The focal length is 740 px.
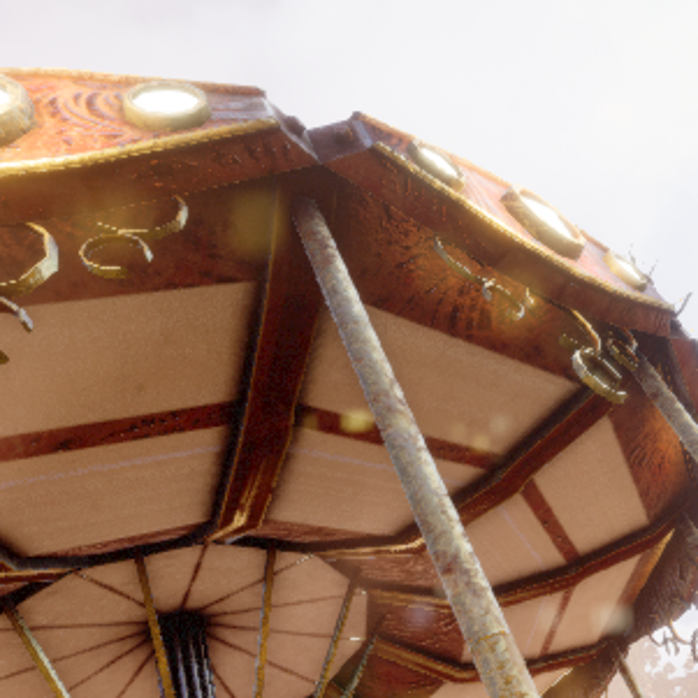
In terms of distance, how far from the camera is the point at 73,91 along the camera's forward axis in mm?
2661

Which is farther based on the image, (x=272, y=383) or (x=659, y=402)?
(x=659, y=402)

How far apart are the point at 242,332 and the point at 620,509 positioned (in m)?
2.90

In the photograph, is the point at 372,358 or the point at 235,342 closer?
the point at 372,358

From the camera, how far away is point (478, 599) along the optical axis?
4.99ft

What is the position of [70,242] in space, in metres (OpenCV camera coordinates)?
(-0.88, -0.31, 2.73)

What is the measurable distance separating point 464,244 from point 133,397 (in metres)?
1.40

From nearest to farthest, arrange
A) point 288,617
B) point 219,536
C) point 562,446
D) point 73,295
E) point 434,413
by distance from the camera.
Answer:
point 73,295 < point 434,413 < point 562,446 < point 219,536 < point 288,617

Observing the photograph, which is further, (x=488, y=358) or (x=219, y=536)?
(x=219, y=536)

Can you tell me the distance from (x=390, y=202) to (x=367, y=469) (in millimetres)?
1425

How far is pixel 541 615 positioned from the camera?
5224 millimetres

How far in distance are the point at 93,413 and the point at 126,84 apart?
1.16m

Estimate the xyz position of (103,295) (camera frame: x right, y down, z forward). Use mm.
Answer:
(-814, -149, 2796)

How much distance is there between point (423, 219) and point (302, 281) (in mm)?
496

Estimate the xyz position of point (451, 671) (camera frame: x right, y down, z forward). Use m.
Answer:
(0.81, 2.58, 5.55)

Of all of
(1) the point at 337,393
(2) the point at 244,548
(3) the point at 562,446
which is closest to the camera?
(1) the point at 337,393

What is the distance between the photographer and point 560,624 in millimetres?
5454

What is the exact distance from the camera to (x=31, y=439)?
3049 mm

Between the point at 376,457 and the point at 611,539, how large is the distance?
7.19 ft

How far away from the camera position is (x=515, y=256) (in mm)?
2852

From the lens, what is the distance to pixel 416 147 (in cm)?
283

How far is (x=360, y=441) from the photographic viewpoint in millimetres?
3490

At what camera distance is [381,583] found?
201 inches
